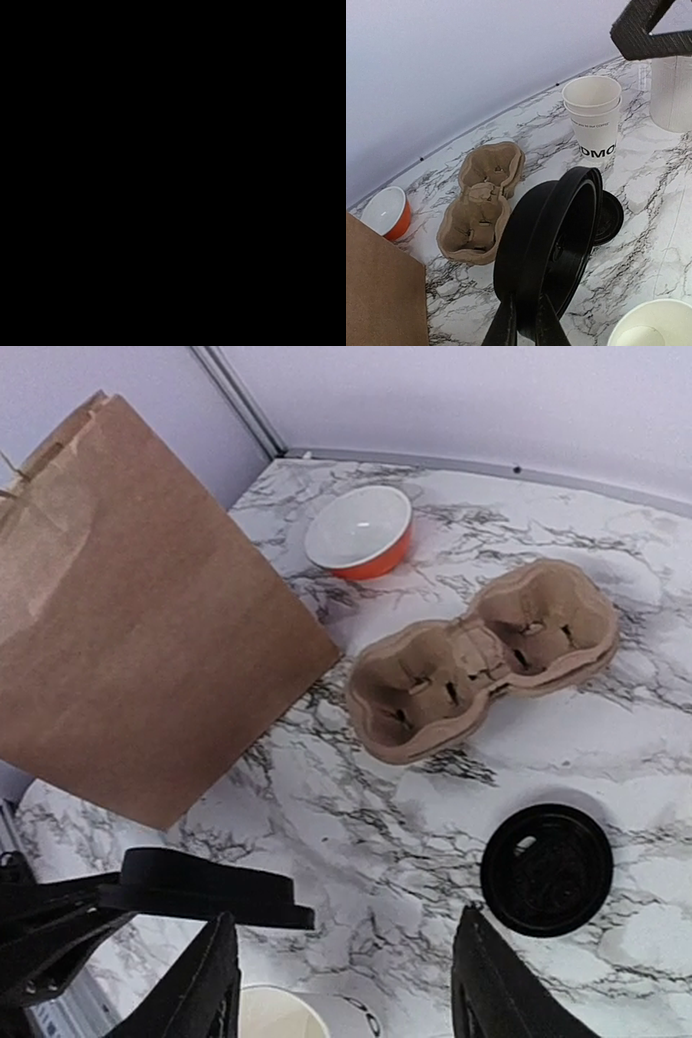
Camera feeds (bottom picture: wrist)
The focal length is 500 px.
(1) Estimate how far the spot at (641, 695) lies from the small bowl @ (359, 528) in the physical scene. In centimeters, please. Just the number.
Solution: 33.1
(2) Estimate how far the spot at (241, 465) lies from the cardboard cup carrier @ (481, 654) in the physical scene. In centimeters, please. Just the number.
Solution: 62.2
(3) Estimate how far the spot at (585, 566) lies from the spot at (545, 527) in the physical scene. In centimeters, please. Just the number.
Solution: 6.8
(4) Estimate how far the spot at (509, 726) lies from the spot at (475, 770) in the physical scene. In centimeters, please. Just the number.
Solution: 4.4
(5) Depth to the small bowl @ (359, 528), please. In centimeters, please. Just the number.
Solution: 51.7
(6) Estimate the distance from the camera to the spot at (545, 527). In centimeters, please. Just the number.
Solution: 45.2
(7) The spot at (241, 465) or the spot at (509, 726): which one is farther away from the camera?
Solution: spot at (241, 465)
